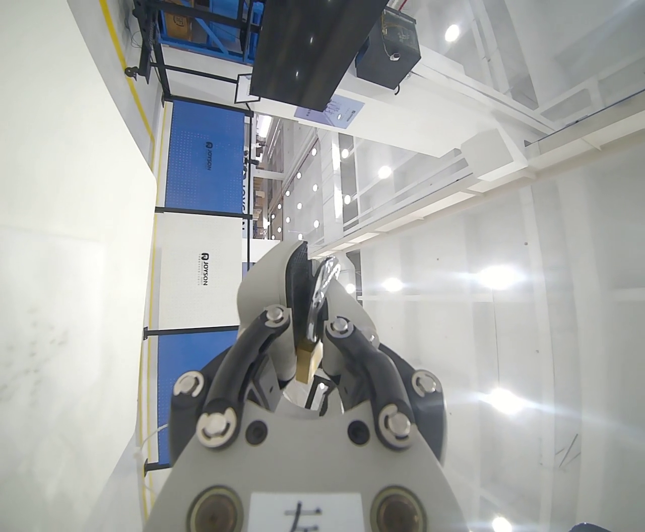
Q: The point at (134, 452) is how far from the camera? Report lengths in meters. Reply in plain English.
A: The point at (134, 452) is at a depth of 2.38 m.
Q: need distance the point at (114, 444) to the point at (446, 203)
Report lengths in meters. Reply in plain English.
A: The vector from the point at (114, 444) to the point at (446, 203) has a length of 5.64 m.
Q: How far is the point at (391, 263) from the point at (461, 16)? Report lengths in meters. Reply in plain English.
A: Measured point to point, the point at (391, 263) and the point at (461, 16) are 5.37 m apart.
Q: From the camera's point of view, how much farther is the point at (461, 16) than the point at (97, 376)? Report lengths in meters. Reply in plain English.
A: From the viewpoint, the point at (461, 16) is farther than the point at (97, 376) by approximately 3.75 m.
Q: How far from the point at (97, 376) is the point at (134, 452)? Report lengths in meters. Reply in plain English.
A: The point at (134, 452) and the point at (97, 376) sit about 3.18 m from each other.
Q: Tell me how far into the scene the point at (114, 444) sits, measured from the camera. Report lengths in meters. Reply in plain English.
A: The range from the camera to the point at (114, 444) is 0.39 m.
